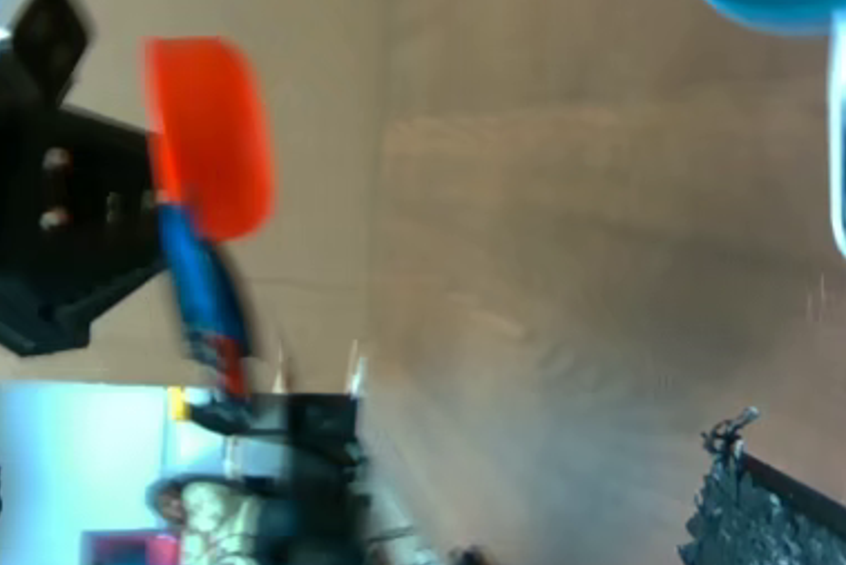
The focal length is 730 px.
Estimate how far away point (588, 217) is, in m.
0.461
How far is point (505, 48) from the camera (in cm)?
59.5
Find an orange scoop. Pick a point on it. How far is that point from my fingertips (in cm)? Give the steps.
Where the fingertips would meet: at (351, 486), depth: about 9.5 cm
Orange scoop: at (213, 168), depth: about 19.0 cm
Ahead = object depth - fingertip depth = 19.0 - 9.5 = 9.5 cm
Right of the fingertips: about -3.7 cm
Down from the fingertips: about -4.8 cm
Straight-line distance = sqrt(ahead^2 + right^2 + down^2) = sqrt(9.5^2 + (-3.7)^2 + (-4.8)^2) = 11.3 cm
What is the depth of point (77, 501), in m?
2.972
